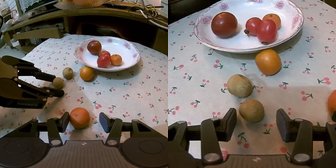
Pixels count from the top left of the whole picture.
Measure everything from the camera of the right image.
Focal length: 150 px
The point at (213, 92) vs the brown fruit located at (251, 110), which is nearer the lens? The brown fruit located at (251, 110) is nearer the lens.
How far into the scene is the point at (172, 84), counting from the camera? Roughly 8.1 in.
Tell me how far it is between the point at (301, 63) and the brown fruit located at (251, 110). They're about 4.2 in apart.
